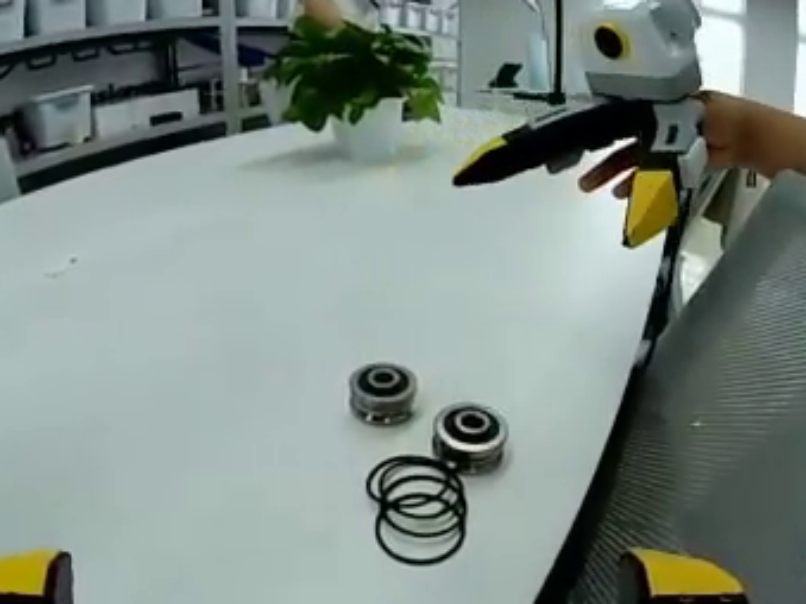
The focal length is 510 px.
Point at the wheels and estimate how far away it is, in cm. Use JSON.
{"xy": [383, 388], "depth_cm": 29.8}
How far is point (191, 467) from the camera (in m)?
0.267
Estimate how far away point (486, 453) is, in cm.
25.6
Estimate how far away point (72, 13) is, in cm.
159.1
